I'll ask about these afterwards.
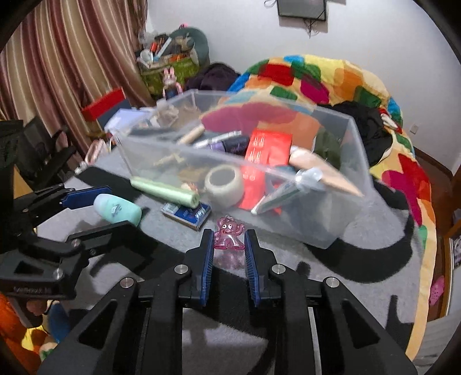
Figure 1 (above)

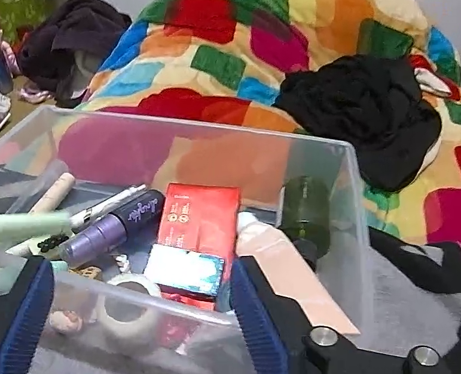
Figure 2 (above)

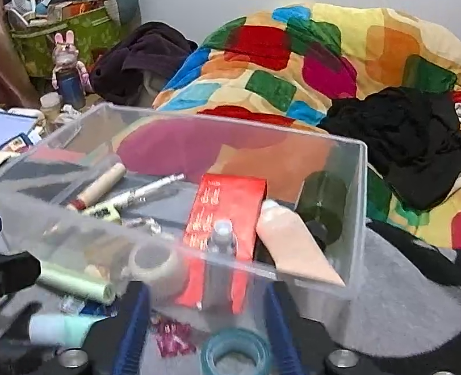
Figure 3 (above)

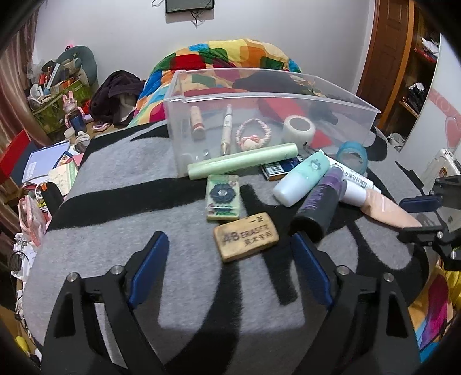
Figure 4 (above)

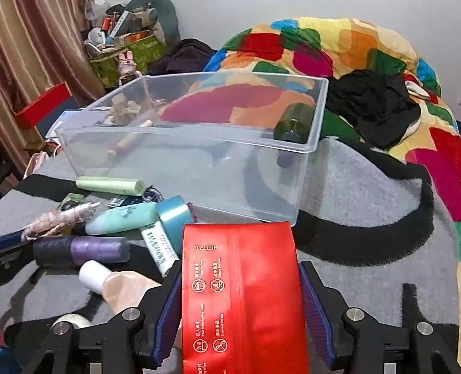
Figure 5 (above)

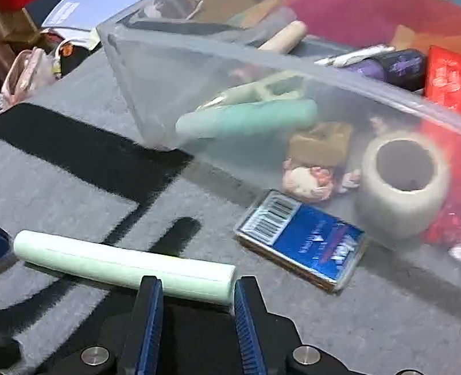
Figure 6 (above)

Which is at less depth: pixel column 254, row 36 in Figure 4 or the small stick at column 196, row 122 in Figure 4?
Measured from the camera, the closer of pixel column 254, row 36 in Figure 4 and the small stick at column 196, row 122 in Figure 4 is the small stick at column 196, row 122 in Figure 4.
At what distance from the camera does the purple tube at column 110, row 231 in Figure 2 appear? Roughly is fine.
Measured from the camera, the purple tube at column 110, row 231 in Figure 2 is 9 inches away.
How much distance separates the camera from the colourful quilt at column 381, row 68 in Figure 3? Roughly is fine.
The z-distance from the camera to the colourful quilt at column 381, row 68 in Figure 3 is 29 inches.
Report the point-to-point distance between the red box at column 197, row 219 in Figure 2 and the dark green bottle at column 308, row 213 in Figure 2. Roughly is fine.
Measured in 3D, the distance from the red box at column 197, row 219 in Figure 2 to the dark green bottle at column 308, row 213 in Figure 2 is 3 inches.
